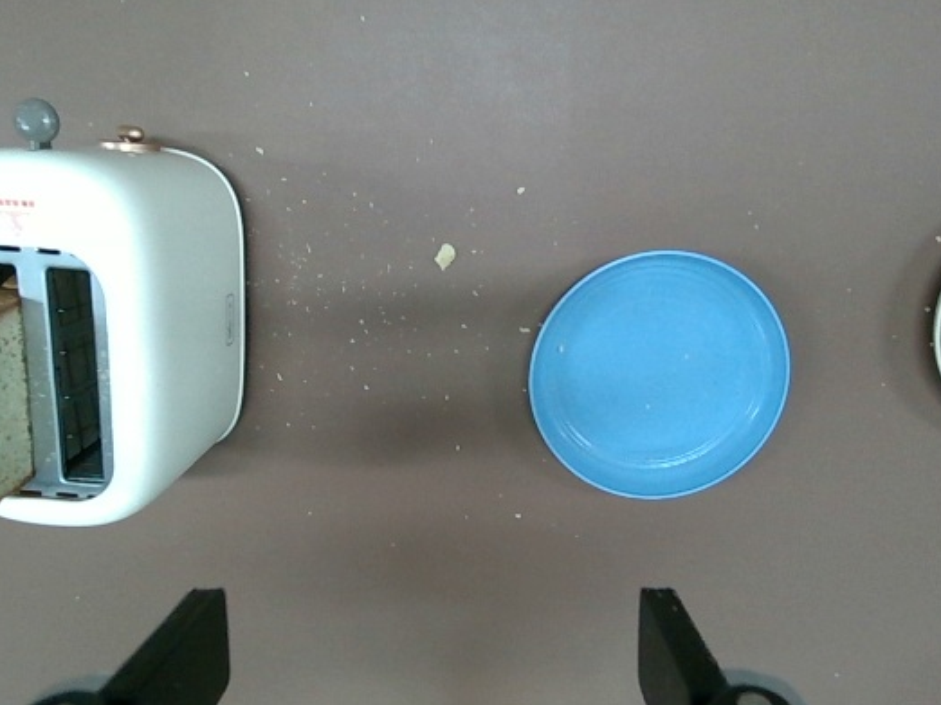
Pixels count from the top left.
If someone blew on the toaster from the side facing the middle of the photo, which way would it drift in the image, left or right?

Left.

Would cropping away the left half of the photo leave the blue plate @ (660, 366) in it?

Yes.

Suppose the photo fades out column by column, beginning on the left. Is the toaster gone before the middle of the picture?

Yes.

